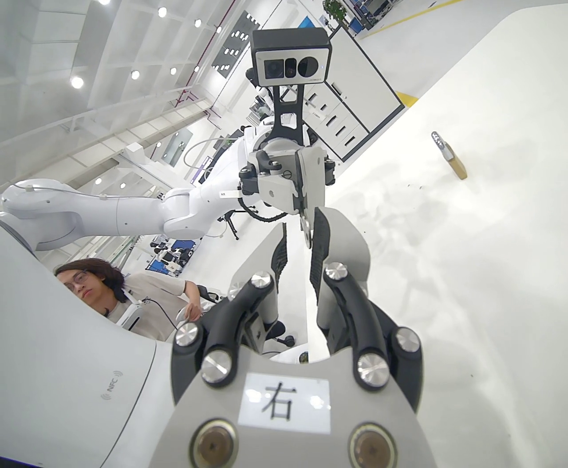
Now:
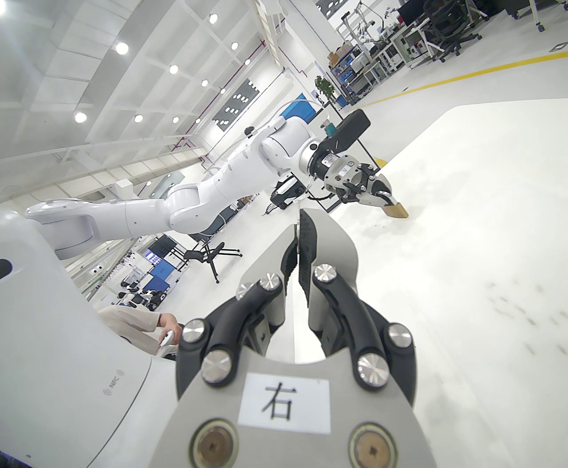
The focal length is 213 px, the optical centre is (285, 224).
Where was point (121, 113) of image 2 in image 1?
[117, 71]
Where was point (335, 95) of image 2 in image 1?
[348, 19]
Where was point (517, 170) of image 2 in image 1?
out of view
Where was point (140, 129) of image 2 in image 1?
[139, 86]
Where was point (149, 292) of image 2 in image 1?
[177, 250]
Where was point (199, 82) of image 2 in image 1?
[192, 22]
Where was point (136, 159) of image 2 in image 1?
[141, 120]
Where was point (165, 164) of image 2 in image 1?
[171, 122]
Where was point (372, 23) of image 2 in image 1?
out of view
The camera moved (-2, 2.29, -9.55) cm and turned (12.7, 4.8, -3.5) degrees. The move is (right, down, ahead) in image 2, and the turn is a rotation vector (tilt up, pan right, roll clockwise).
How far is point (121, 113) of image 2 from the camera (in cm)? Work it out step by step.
Match in image 1: (117, 71)
Lens distortion: too large to triangulate
Depth by eye ~ 402.0 cm
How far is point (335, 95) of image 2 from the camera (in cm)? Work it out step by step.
Match in image 1: (348, 19)
Lens distortion: too large to triangulate
Depth by eye ~ 566.8 cm
